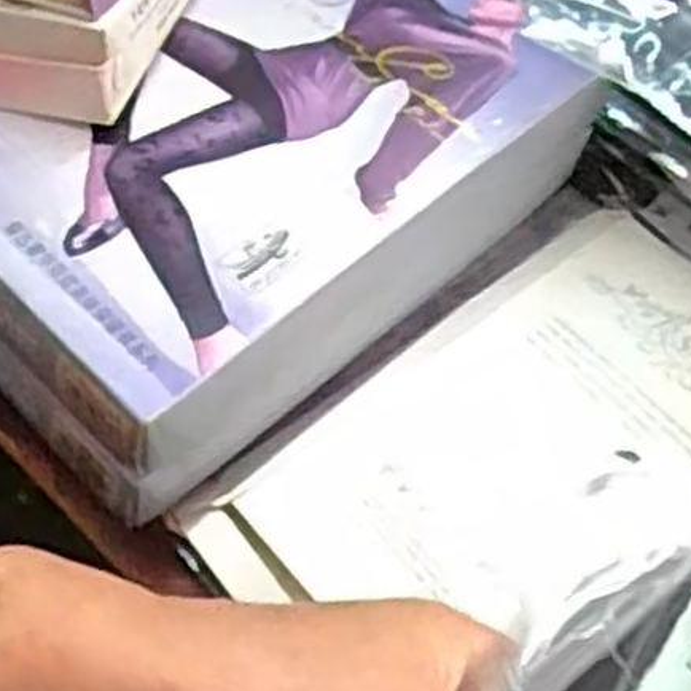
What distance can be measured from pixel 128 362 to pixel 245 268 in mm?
54

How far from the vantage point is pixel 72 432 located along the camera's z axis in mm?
398

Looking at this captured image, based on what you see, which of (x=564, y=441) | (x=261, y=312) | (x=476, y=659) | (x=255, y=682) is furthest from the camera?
(x=564, y=441)

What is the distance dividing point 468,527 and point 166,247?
6.28 inches

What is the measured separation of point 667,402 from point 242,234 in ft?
0.667

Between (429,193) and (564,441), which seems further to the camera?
(564,441)

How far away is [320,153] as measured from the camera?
0.425 m

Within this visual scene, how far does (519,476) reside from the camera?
466 millimetres

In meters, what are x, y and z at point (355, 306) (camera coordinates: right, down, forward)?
(0.003, -0.015, 0.433)

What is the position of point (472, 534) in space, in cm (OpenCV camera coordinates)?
(4.6, 7.0, 45.0)

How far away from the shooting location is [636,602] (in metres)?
0.332

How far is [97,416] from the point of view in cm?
37.5

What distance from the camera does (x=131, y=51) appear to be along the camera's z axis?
401 mm

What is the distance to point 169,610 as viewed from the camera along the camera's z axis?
306 millimetres

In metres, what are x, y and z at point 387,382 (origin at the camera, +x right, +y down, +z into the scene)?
(0.016, 0.014, 0.479)

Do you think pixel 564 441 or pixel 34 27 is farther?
pixel 564 441

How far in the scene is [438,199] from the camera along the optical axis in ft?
1.415

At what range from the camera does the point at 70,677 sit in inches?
11.44

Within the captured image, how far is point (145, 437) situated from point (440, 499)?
134 mm

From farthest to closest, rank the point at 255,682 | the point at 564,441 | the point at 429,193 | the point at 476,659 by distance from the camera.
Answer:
the point at 564,441, the point at 429,193, the point at 476,659, the point at 255,682

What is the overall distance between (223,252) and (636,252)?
0.748 ft

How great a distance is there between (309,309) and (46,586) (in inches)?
5.62
